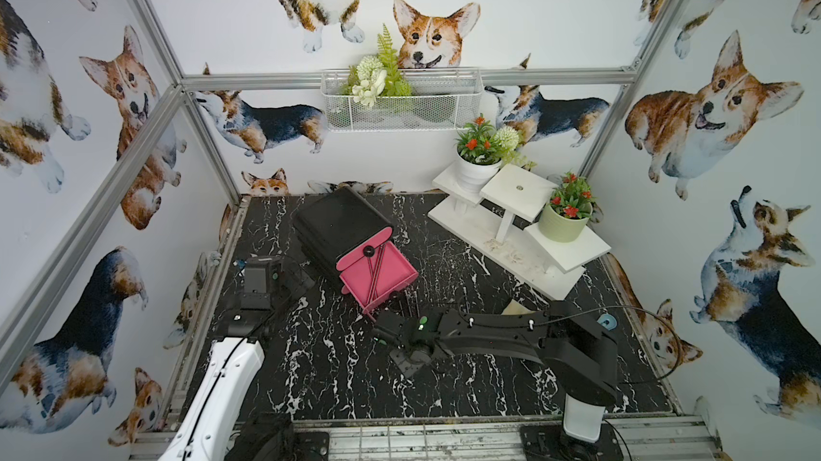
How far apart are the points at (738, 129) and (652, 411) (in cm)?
62.3
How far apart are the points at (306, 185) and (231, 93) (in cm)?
37.5
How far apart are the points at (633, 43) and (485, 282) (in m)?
0.723
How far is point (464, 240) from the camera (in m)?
1.116
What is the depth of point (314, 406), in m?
0.811
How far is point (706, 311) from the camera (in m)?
0.783
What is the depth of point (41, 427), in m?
0.561
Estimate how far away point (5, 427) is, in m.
0.510
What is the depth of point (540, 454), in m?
0.741
